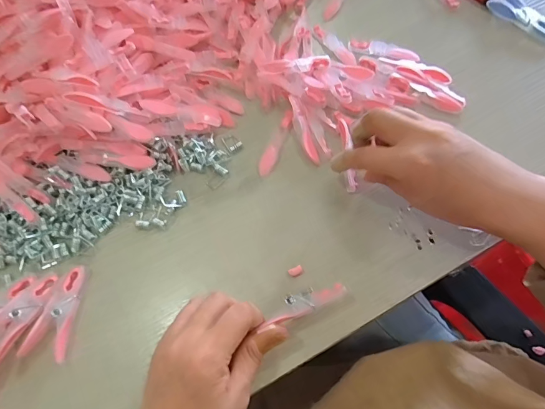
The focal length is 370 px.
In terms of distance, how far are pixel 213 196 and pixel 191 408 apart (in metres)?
0.187

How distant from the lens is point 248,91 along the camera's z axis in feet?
1.341

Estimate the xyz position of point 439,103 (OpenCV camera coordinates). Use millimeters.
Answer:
(162, -98, 362)

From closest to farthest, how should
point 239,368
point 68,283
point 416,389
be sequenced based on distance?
point 239,368 → point 416,389 → point 68,283

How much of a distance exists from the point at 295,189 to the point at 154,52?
0.233m

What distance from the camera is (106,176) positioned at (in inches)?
14.39

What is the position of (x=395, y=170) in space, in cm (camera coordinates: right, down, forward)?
(9.0, -2.5, 27.1)

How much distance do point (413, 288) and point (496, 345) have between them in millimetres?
126

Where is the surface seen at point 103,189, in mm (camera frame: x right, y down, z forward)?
(-165, -14, 362)

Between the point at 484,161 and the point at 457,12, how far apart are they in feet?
0.918

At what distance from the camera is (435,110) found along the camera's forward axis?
364 millimetres

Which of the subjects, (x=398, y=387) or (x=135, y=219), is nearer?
(x=398, y=387)

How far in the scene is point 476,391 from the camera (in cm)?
25.7

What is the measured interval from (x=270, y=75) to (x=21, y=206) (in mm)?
275

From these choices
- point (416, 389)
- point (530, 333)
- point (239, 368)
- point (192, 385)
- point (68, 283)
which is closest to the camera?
point (192, 385)

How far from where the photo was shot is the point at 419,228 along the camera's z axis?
316 mm

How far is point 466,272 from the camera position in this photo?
407mm

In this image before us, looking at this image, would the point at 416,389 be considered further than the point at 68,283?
No

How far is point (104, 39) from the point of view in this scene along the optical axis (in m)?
0.395

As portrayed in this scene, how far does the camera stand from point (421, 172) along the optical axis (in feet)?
0.854

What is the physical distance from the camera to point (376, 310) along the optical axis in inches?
11.46
